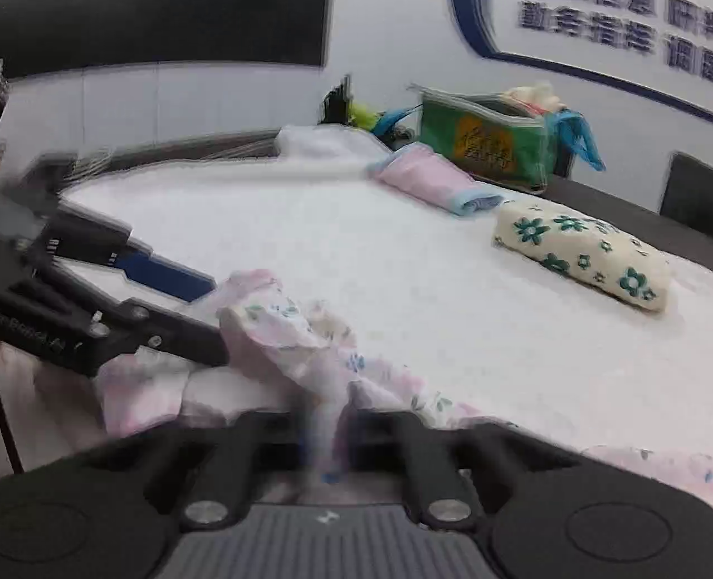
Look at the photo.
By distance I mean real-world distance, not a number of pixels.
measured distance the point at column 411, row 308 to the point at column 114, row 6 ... 2064 mm
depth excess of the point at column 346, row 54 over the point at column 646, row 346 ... 2289 mm
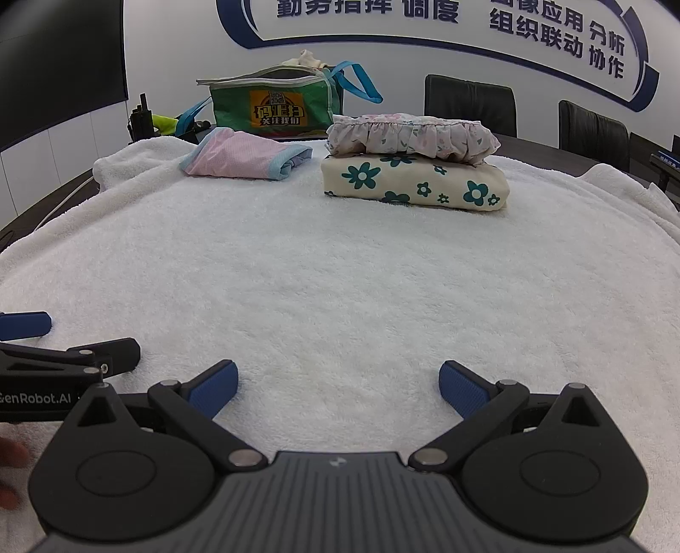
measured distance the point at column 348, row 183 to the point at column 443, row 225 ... 101 mm
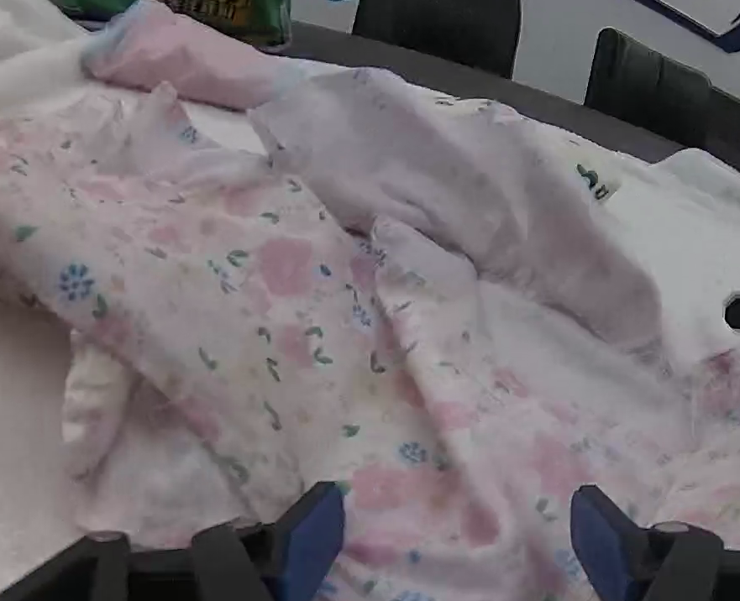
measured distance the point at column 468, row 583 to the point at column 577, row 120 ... 945 mm
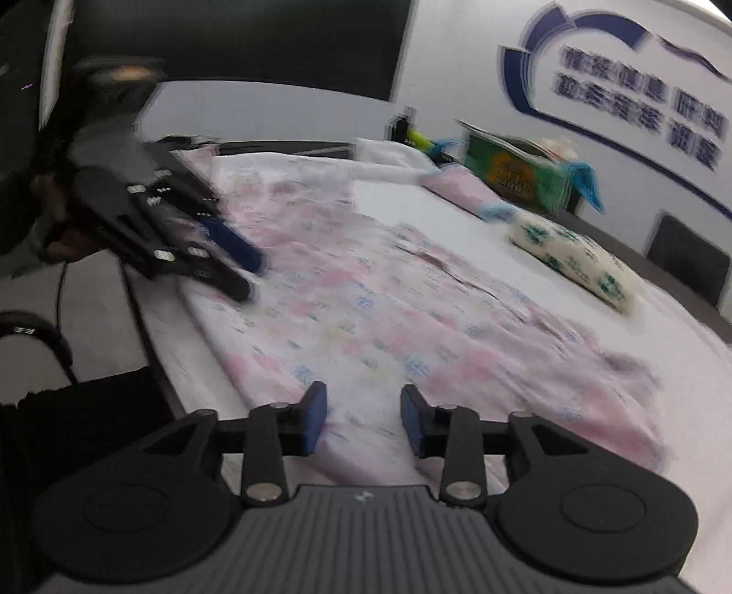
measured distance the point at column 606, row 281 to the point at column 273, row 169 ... 522 mm
